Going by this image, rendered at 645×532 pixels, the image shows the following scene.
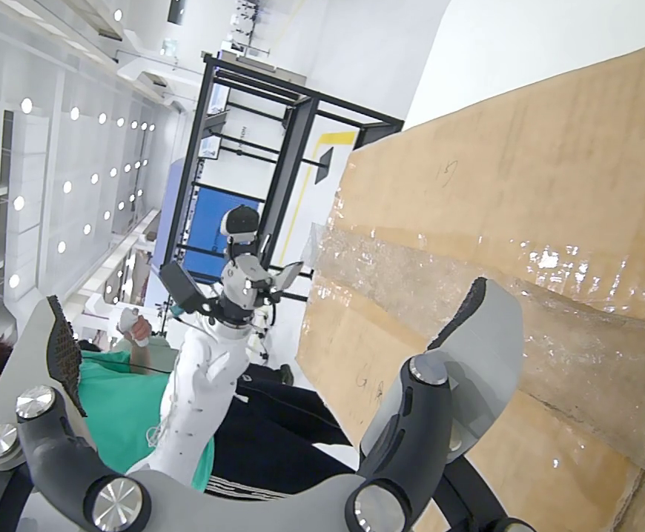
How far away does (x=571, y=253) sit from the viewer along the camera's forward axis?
0.510ft

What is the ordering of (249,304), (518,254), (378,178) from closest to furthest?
(518,254), (378,178), (249,304)

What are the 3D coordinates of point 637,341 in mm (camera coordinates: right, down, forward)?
(105, 25, 130)

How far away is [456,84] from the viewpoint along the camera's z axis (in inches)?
20.21

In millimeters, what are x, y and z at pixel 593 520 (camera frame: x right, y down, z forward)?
(94, 88, 130)

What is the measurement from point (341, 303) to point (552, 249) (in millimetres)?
194

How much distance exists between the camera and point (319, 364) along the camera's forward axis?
1.127 feet

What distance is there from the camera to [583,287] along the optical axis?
14.9 cm

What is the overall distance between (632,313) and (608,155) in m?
0.060

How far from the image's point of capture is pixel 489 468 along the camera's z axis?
6.36 inches

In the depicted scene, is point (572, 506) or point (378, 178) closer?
point (572, 506)

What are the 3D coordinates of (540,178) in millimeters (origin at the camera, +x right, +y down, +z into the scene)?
(97, -40, 174)

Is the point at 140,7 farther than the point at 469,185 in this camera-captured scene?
Yes

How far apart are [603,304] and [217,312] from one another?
44.0 centimetres

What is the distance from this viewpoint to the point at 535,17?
399mm

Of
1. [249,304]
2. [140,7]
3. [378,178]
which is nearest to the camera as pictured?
[378,178]

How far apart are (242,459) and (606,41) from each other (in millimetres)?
946

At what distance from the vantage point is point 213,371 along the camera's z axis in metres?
0.543

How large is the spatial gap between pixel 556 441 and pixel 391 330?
4.80 inches

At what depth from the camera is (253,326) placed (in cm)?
54.2

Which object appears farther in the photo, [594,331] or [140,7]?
[140,7]

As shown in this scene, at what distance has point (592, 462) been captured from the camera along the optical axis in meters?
0.135

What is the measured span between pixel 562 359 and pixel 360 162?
25.3 cm
